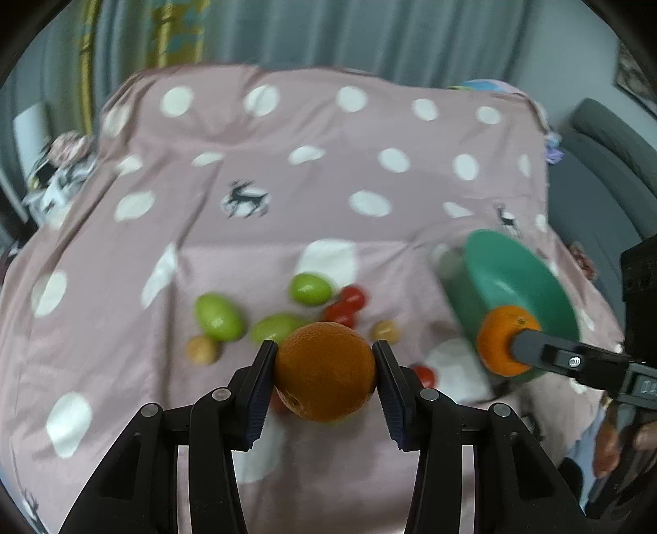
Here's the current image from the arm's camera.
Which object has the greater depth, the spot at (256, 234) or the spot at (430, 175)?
The spot at (430, 175).

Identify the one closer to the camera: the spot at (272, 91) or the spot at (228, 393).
The spot at (228, 393).

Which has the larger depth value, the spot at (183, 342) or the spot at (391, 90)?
The spot at (391, 90).

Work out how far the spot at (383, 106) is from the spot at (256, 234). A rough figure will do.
46 cm.

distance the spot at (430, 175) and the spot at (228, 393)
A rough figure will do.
60 cm.

